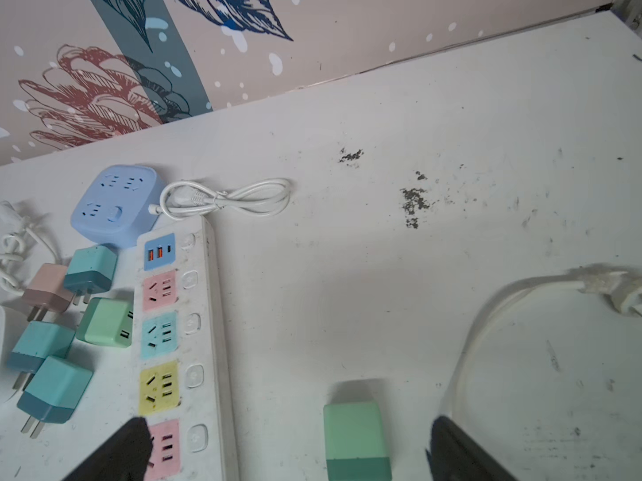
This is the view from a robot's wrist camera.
If this picture were projected onto a translucent screen, which side would the teal plug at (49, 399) be on for someone watching from behind it: left or right?
right
If grasping right here misses the teal plug, was the gripper too far to the left or right in the camera view?
right
